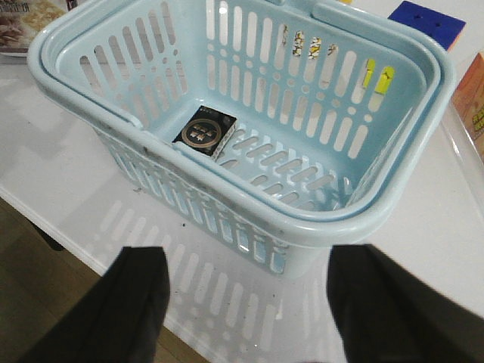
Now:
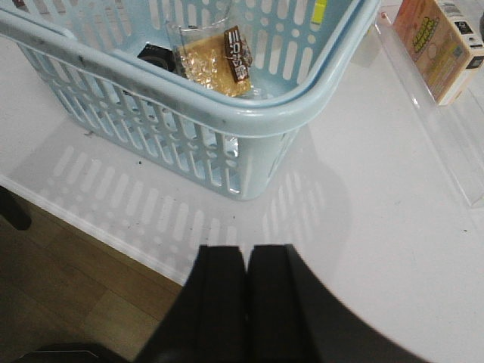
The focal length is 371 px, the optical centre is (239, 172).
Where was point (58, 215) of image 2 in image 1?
[100, 274]
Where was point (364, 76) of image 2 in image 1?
hidden
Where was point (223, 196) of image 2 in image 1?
[264, 270]
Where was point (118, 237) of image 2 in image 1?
hidden
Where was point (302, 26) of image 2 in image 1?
[359, 106]
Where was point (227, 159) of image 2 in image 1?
[275, 246]
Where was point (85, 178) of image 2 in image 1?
[130, 237]
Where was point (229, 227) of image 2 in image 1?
[268, 306]
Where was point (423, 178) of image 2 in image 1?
[478, 272]
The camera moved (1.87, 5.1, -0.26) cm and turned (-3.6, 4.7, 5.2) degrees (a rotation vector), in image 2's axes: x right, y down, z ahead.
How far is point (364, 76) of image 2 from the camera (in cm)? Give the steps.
In image 1: hidden, so can't triangulate
Depth by eye ≈ 50.5 cm
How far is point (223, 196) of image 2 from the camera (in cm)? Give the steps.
In image 1: (264, 270)
Lens distortion: small
Corrected for the turn = (264, 270) rotated by (3.6, -4.7, -5.2) degrees = (241, 244)
Shift in y = 244 - 196 = 48 px
Pixels from centre = 244 - 172 = 72 px
Depth = (focal length × move down - pixels from centre × move ahead) / shift = (371 × 5.1 - 72 × (-0.26)) / 48 = (1892.1 - (-18.72)) / 48 = 1910.82 / 48 = 39.8 cm
